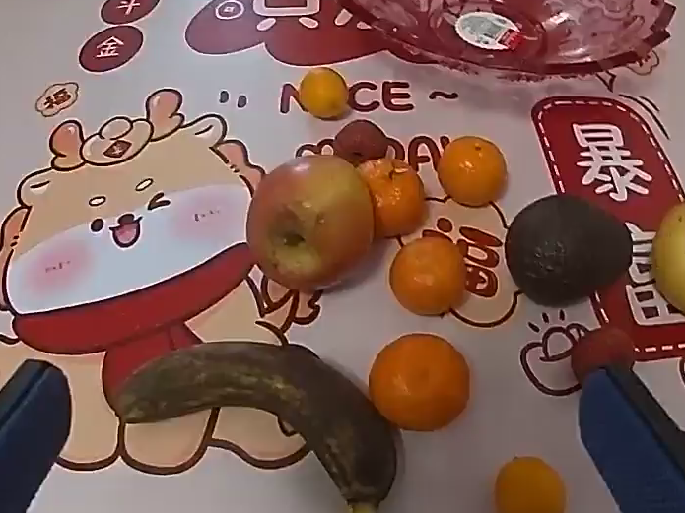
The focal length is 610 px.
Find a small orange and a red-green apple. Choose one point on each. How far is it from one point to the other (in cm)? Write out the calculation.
Small orange: pixel (417, 374), depth ≈ 25.3 cm
Red-green apple: pixel (312, 224), depth ≈ 27.8 cm
Difference across the image ≈ 7.9 cm
Depth difference = 27.8 - 25.3 = 2.5 cm
Total distance = √(difference across the image² + depth difference²) = √(7.9² + 2.5²) = 8.3 cm
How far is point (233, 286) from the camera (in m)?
0.325
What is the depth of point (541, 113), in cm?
40.5
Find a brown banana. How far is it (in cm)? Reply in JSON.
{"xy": [291, 383], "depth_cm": 25.7}
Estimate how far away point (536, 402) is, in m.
0.275
